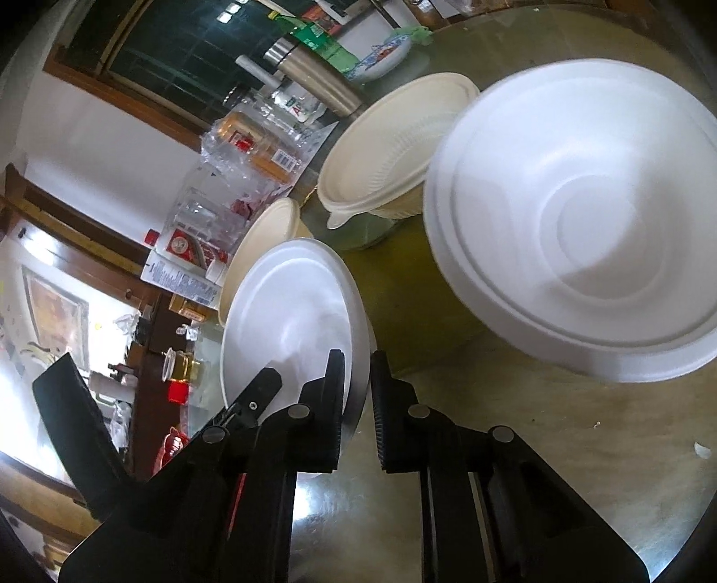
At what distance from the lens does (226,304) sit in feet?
0.929

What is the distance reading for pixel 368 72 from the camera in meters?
0.385

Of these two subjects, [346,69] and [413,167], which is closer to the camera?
[413,167]

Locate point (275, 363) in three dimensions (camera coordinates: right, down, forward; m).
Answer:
(-0.055, 0.049, 0.182)

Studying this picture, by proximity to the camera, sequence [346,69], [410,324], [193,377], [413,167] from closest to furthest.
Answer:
[410,324] → [413,167] → [193,377] → [346,69]

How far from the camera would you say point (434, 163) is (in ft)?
0.365

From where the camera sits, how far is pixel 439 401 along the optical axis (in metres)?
0.154

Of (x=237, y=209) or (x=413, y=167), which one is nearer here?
(x=413, y=167)

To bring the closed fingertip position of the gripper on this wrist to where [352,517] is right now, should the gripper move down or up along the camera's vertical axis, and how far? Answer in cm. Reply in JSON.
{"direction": "down", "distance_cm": 12.8}

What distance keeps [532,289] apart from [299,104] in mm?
843

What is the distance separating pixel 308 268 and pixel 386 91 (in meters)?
0.392

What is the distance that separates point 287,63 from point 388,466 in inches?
19.70

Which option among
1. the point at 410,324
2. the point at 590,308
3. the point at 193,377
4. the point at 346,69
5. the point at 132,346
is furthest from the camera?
the point at 132,346

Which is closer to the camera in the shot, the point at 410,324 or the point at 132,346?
the point at 410,324

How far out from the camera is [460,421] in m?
0.139

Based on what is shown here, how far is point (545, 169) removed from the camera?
0.361 ft

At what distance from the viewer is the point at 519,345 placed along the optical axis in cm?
6.2

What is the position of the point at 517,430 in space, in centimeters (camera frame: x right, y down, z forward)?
(8.5, 7.3, 11.4)

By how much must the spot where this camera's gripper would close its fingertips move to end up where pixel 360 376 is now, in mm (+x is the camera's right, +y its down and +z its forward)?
(1, -5, -28)

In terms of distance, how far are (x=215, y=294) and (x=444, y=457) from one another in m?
0.446

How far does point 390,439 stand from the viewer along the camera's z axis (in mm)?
70

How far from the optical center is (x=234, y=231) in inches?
18.98

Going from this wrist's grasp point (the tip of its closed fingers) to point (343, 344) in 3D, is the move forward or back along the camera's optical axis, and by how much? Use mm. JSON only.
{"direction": "forward", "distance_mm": 33}

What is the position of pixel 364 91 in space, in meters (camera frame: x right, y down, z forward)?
(0.018, -0.393, 0.436)

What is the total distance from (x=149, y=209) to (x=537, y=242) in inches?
79.40

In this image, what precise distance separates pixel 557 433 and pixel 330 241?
243mm

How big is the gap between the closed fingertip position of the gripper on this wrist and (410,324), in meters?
0.061
